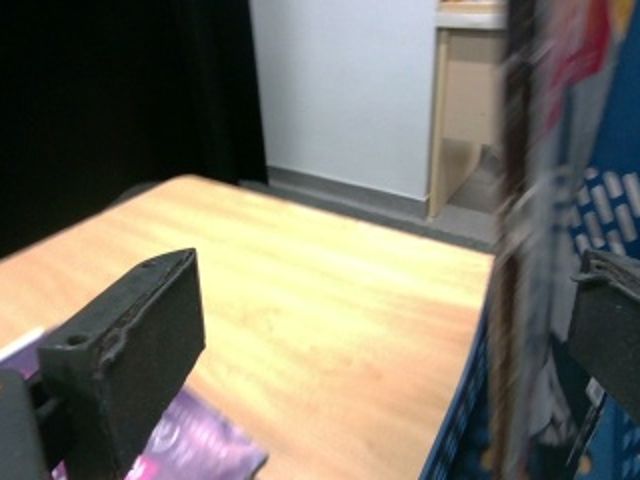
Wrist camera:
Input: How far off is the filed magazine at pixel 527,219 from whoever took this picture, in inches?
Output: 3.4 inches.
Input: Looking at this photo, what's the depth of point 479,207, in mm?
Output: 1676 millimetres.
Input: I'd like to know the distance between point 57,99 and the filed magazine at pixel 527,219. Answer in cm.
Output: 155.0 centimetres.
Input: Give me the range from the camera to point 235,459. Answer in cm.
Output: 25.6 centimetres.
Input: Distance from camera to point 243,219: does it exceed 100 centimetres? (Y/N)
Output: N.
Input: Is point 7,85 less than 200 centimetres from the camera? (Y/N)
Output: Y.
